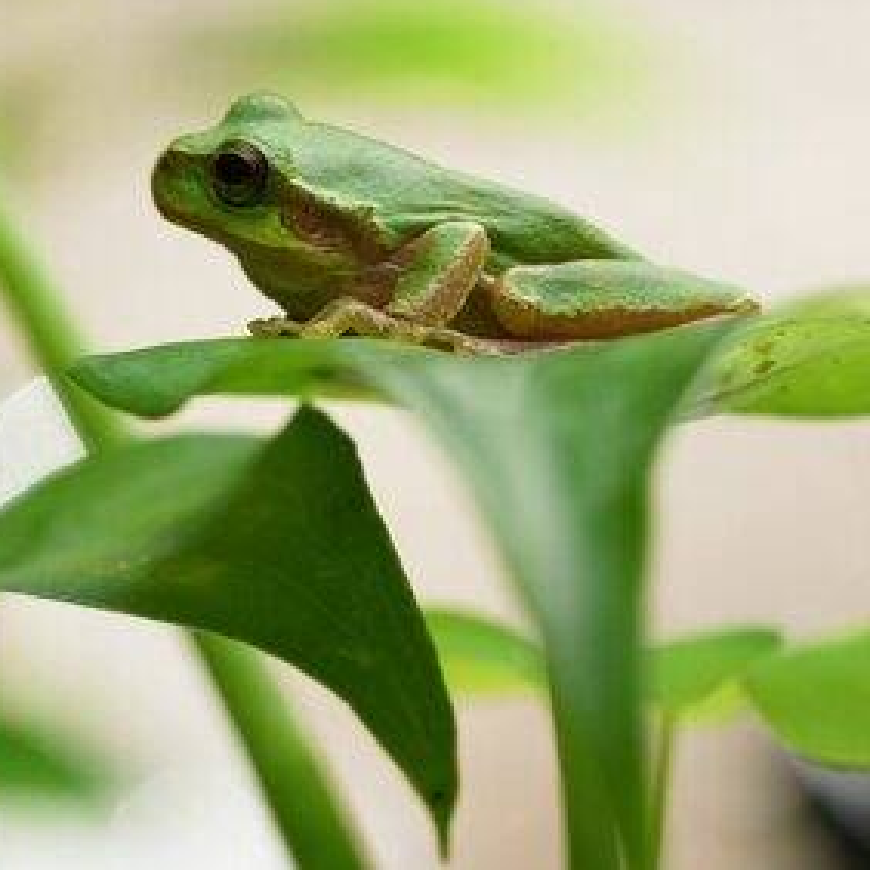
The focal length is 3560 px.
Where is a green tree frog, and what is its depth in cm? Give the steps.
Pixel: (408, 242)
Opposite edges: (155, 174), (754, 310)
Apparent span = sqrt((754 - 155)**2 + (310 - 174)**2) = 614 px
Real span ~ 3.5 cm
Distance from the camera = focal length * real span / apparent span = 3560 * 3.5 / 614 = 20.3 cm
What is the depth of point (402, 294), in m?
0.198
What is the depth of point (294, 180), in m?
0.206
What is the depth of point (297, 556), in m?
0.150
